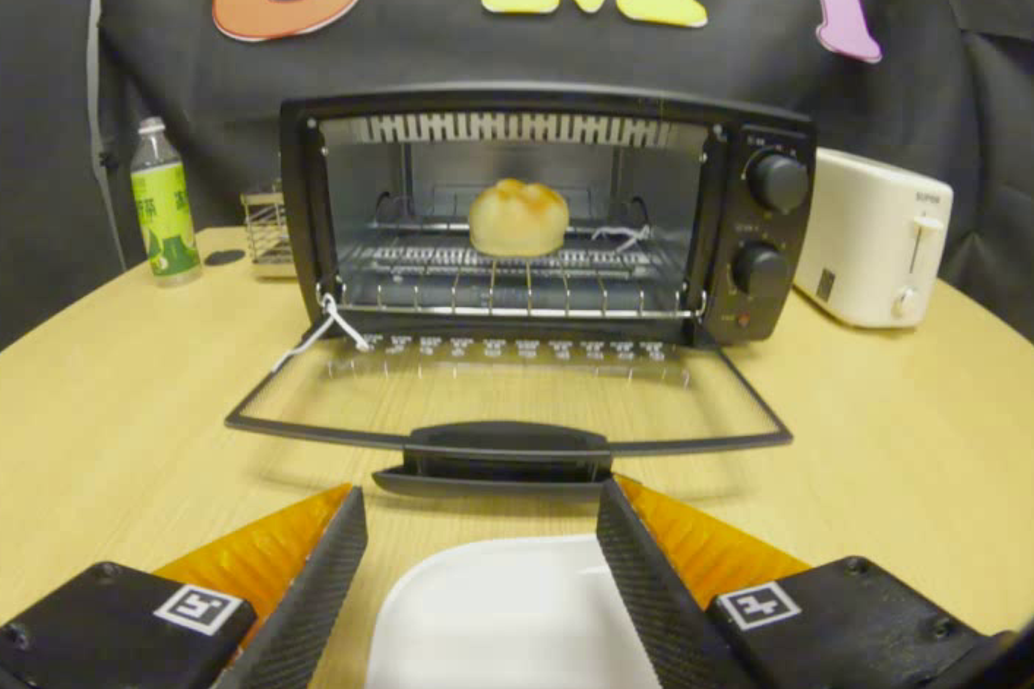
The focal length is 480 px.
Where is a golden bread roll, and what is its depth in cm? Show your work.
Position in the image: (518, 217)
Edge pixels: (467, 218), (568, 218)
Size in pixels = 568 - 467 = 101 px
True size ≈ 6.2 cm
Distance from the camera = focal length · true size / size in pixels = 480 · 6.2 / 101 = 29.5 cm
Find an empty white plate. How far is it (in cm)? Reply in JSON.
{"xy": [514, 648], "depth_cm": 12.6}
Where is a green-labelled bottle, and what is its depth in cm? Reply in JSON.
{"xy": [164, 202], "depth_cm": 40.4}
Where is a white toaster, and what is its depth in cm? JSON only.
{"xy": [872, 239], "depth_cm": 29.7}
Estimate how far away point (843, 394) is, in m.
0.263
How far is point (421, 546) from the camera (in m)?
0.178
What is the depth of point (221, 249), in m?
0.564
